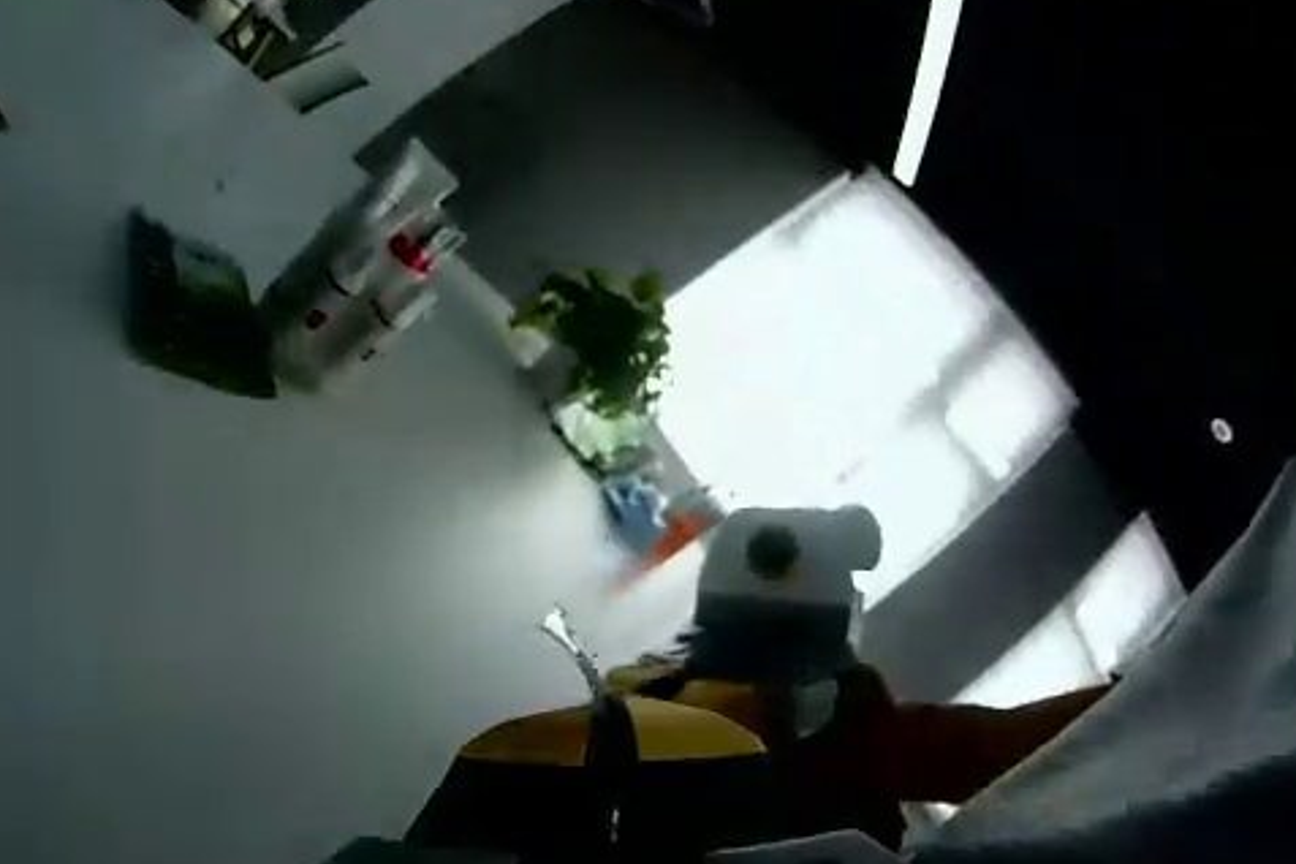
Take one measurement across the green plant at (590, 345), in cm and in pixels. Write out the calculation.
True span ≈ 31.1 cm
Opposite edges: (590, 270), (590, 406)
Apparent span = 406 - 270 = 136 px
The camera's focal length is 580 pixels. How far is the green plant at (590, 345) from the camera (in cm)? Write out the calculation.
Depth = focal length · true span / apparent span = 580 · 31.1 / 136 = 132.6 cm
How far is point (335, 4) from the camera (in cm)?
196.7
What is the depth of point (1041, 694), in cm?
201.7
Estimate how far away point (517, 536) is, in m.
0.599
